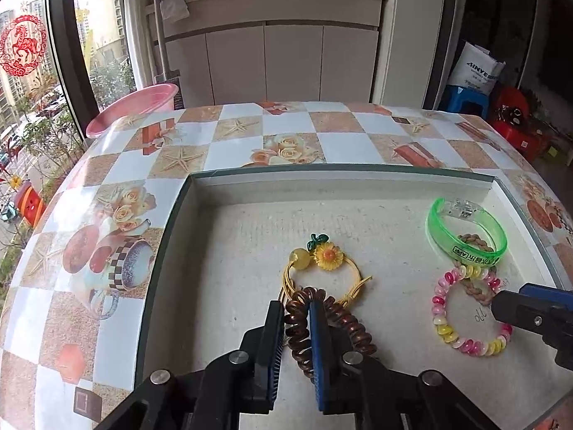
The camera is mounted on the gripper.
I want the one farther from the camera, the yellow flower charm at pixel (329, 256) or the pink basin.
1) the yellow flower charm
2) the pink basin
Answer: 2) the pink basin
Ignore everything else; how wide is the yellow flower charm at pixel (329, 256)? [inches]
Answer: 0.8 inches
